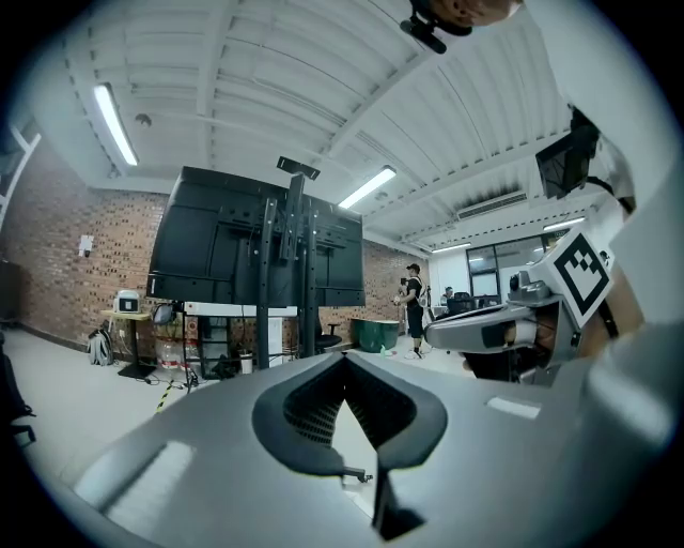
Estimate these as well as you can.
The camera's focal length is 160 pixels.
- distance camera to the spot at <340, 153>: 71.8 in
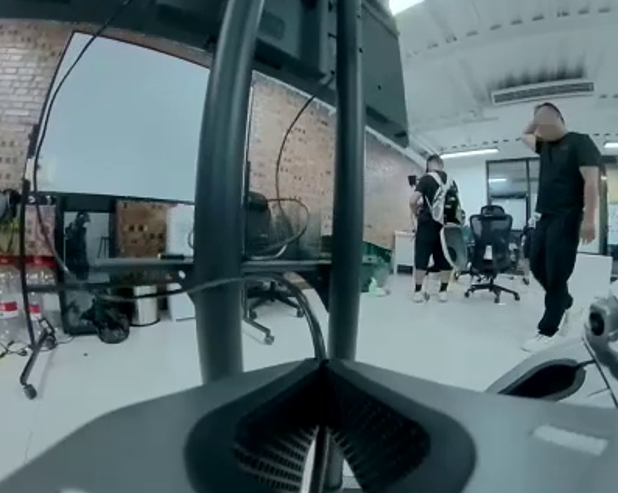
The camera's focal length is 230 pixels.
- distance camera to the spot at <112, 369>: 34.2 in
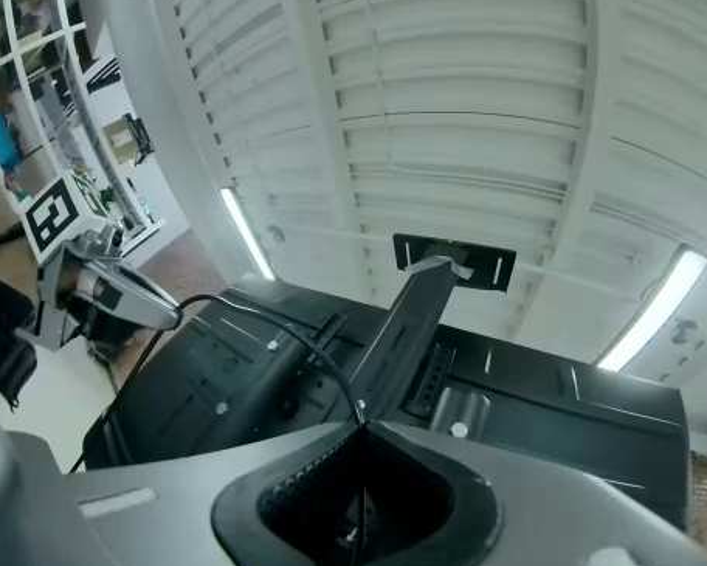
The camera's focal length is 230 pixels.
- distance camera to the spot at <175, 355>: 20.2 in
